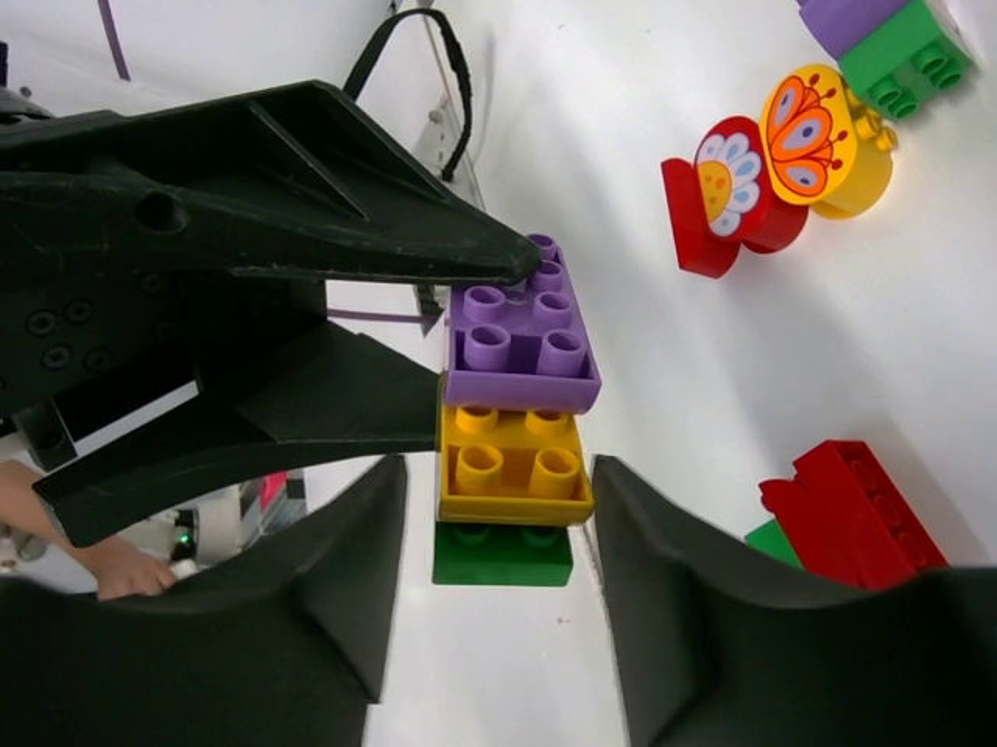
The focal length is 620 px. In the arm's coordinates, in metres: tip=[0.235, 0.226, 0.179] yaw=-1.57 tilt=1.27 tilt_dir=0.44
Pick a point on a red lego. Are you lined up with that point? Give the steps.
Red lego: pixel (849, 525)
Going straight down, the gripper lands at: (834, 477)
Offset right in the image ≈ 0.003 m
Offset up in the image ≈ -0.018 m
Image right, in the arm's axes = (cos(yaw), sin(yaw)) = (cos(-1.57), sin(-1.57)) = (0.001, -1.000)
Image up, in the arm's axes = (-sin(yaw), cos(yaw)) = (1.000, 0.001)
Move = offset right × image right + offset up × image up = 0.003 × (0.001, -1.000) + (-0.018) × (1.000, 0.001) = (-0.018, -0.003) m
New position = tip + move = (0.235, 0.226) + (-0.018, -0.003) = (0.217, 0.223) m
Distance to move = √((-0.018)² + (-0.003)²) = 0.018 m
Lined up (within 0.02 m)? 0.018 < 0.02, so yes
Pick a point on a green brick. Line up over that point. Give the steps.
Green brick: pixel (475, 553)
Going straight down, the gripper lands at: (834, 477)
Offset right in the image ≈ 0.005 m (measured parallel to the ground, though from here the point appears left of the landing spot)
Offset up in the image ≈ -0.019 m
Image right, in the arm's axes = (cos(yaw), sin(yaw)) = (cos(-1.57), sin(-1.57)) = (0.001, -1.000)
Image up, in the arm's axes = (-sin(yaw), cos(yaw)) = (1.000, 0.001)
Move = offset right × image right + offset up × image up = 0.005 × (0.001, -1.000) + (-0.019) × (1.000, 0.001) = (-0.019, -0.005) m
New position = tip + move = (0.235, 0.226) + (-0.019, -0.005) = (0.216, 0.221) m
Distance to move = √((-0.019)² + (-0.005)²) = 0.01965 m
Lined up before the move (within 0.02 m)? 0.01965 < 0.02, so yes
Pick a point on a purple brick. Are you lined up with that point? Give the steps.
Purple brick: pixel (521, 350)
Going straight down, the gripper lands at: (834, 477)
Offset right in the image ≈ 0.019 m (measured parallel to the ground, though from here the point appears left of the landing spot)
Offset up in the image ≈ 0.025 m
Image right, in the arm's axes = (cos(yaw), sin(yaw)) = (cos(-1.57), sin(-1.57)) = (0.001, -1.000)
Image up, in the arm's axes = (-sin(yaw), cos(yaw)) = (1.000, 0.001)
Move = offset right × image right + offset up × image up = 0.019 × (0.001, -1.000) + 0.025 × (1.000, 0.001) = (0.025, -0.019) m
New position = tip + move = (0.235, 0.226) + (0.025, -0.019) = (0.260, 0.207) m
Distance to move = √(0.025² + (-0.019)²) = 0.031 m
Lined up (within 0.02 m)? 0.031 ≥ 0.02, so no
